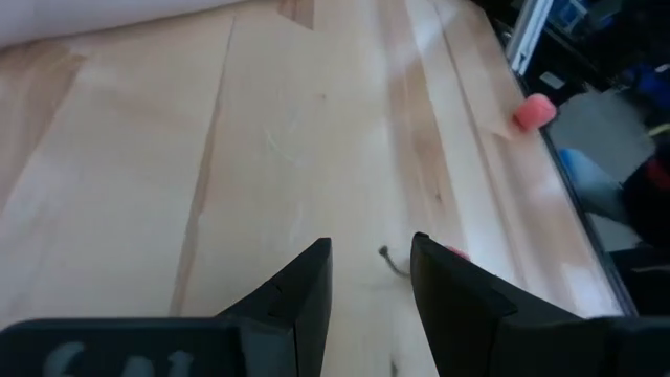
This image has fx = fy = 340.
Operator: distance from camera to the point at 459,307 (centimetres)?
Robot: approximately 7.2 centimetres
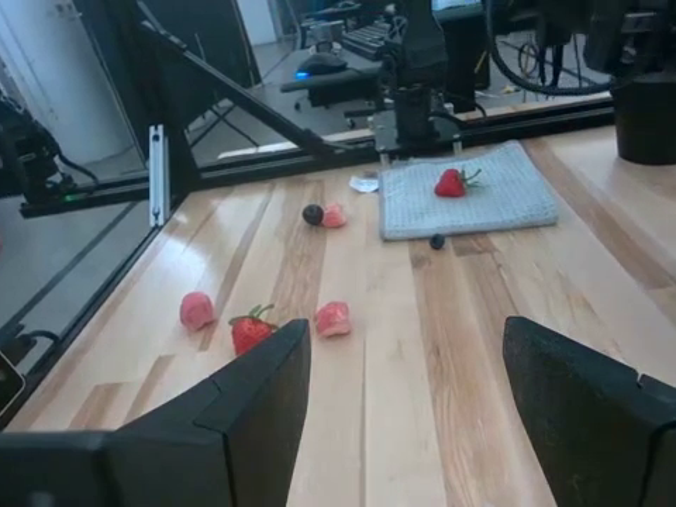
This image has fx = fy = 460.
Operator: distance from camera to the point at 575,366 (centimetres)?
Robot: approximately 7.5 centimetres
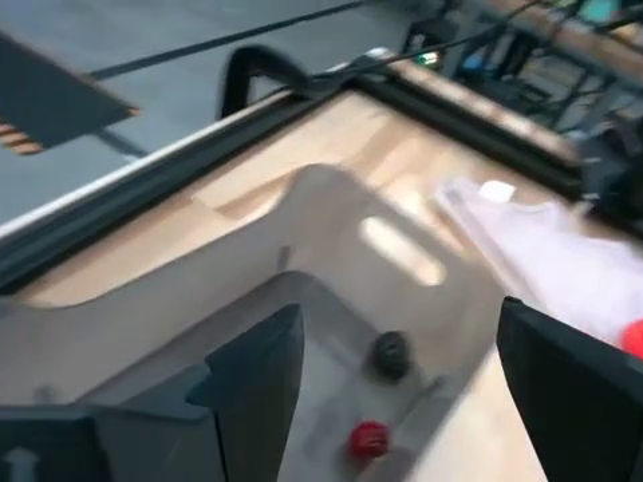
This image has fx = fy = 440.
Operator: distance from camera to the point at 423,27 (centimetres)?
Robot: approximately 215.2 centimetres
